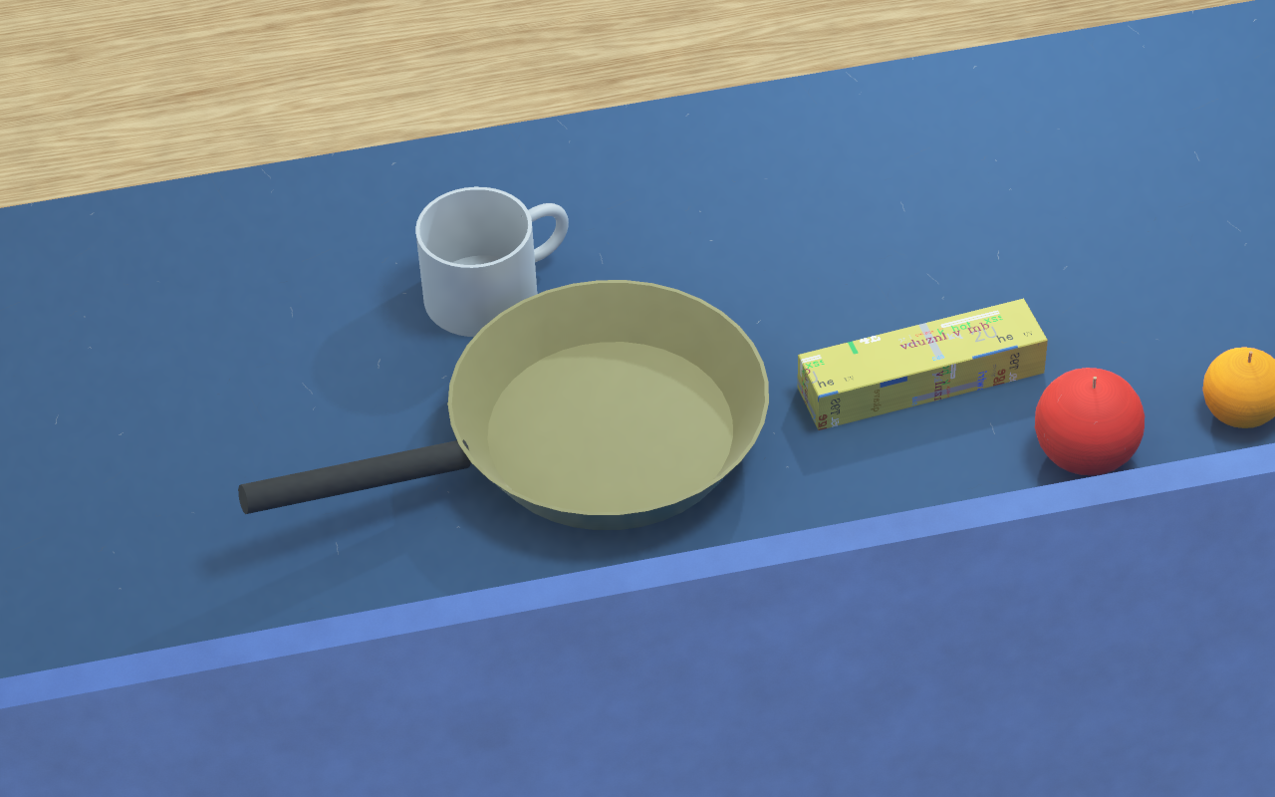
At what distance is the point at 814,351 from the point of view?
2254 mm

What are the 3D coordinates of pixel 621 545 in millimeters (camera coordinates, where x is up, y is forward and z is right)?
(-108, 2178, -12)

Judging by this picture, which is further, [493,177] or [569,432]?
[493,177]

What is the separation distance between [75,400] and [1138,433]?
80.8cm

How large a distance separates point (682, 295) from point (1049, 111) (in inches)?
15.79

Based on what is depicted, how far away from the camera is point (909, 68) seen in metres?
2.529

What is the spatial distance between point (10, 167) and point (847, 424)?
1.551m

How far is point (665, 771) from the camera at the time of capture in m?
1.722

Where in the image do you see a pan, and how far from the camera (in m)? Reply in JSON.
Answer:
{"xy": [583, 409], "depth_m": 2.266}

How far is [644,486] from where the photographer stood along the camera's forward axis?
2.211m

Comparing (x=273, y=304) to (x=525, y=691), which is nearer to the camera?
(x=525, y=691)

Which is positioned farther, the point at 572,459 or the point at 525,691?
the point at 572,459

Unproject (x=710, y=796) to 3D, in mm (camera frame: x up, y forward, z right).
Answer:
(-234, 1750, 43)

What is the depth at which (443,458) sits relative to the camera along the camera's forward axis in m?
2.182

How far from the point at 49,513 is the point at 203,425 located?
0.449 ft

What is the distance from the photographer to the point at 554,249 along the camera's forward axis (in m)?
2.361

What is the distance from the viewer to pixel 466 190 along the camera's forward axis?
233.0cm

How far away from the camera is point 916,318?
2.327 metres
